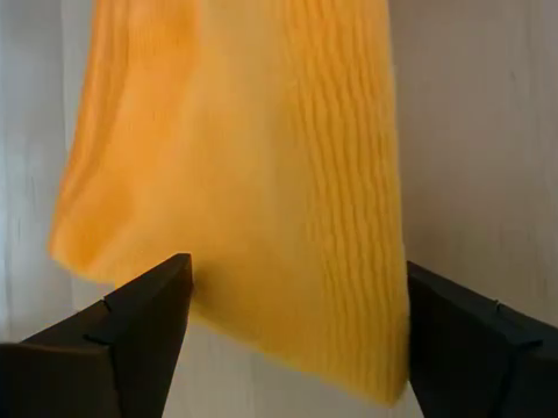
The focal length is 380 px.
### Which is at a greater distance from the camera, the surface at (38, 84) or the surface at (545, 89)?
the surface at (38, 84)

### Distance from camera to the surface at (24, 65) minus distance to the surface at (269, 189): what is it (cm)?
8.9 centimeters

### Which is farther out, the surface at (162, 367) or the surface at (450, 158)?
the surface at (450, 158)

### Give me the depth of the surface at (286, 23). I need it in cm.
8.9 centimeters

